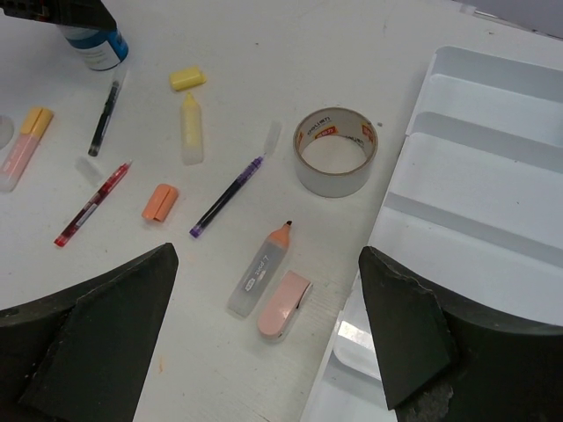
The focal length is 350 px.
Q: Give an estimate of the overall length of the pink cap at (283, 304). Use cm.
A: Roughly 6.1 centimeters
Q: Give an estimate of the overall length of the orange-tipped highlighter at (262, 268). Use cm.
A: Roughly 10.3 centimeters
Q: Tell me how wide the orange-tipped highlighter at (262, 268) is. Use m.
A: Roughly 0.025 meters
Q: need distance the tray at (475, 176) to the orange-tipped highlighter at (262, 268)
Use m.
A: Roughly 0.241 meters
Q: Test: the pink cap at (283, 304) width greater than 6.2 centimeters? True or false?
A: False
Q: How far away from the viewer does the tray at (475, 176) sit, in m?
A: Roughly 0.359 meters
